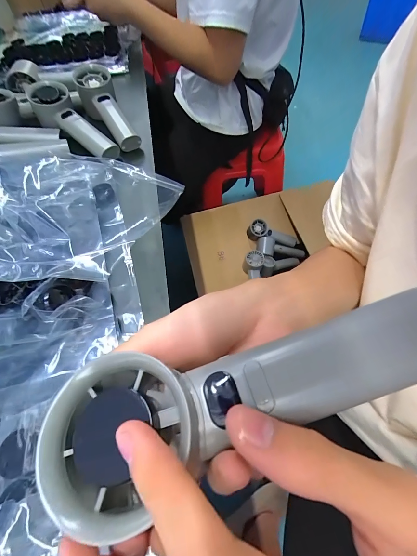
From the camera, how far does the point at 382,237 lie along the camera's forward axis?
0.798ft

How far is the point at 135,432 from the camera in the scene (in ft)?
0.278

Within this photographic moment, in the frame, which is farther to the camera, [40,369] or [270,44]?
[270,44]

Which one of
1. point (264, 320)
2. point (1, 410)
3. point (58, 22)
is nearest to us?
point (264, 320)

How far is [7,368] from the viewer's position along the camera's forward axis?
0.226 metres

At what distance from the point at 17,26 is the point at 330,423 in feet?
3.718

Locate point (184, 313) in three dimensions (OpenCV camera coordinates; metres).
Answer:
(-0.013, 0.019, 0.142)

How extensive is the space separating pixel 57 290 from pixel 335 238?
0.307 metres

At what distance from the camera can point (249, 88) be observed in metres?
0.659

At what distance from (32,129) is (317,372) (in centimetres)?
49.5

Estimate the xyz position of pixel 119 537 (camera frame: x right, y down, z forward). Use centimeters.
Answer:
(-2.7, 7.8, 8.1)

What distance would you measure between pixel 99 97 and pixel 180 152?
34.3 cm

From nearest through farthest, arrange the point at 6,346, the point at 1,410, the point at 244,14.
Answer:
the point at 1,410, the point at 6,346, the point at 244,14

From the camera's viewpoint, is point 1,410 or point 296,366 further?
point 1,410

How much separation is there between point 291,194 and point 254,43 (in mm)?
440

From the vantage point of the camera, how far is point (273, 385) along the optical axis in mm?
105

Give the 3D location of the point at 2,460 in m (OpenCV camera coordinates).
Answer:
(-0.147, 0.130, 0.191)

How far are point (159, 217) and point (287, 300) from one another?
17.8cm

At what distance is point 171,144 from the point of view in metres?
0.705

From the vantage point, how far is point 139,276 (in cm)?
27.5

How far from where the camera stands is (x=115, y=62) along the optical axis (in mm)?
546

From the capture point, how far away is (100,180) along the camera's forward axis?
0.353m

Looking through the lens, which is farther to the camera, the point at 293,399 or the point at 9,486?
the point at 9,486
